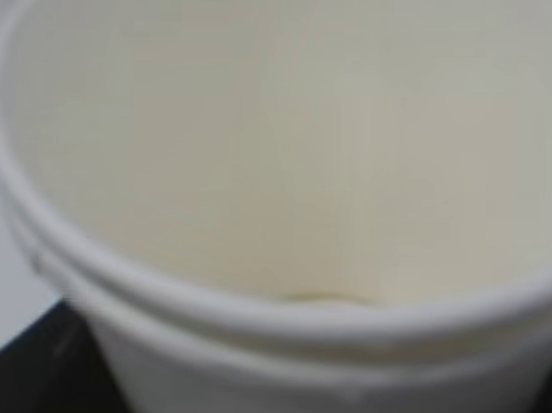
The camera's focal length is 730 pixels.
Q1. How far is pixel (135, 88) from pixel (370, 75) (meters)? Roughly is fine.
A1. Approx. 0.04 meters.

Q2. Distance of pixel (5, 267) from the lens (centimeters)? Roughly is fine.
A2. Approx. 24 centimeters.

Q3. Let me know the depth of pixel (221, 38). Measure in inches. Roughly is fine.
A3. Approx. 4 inches.

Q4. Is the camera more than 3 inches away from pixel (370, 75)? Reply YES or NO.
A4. YES.

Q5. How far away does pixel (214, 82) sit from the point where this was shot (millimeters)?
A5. Approx. 110 millimeters.

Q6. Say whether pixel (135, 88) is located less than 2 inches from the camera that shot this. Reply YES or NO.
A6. NO.

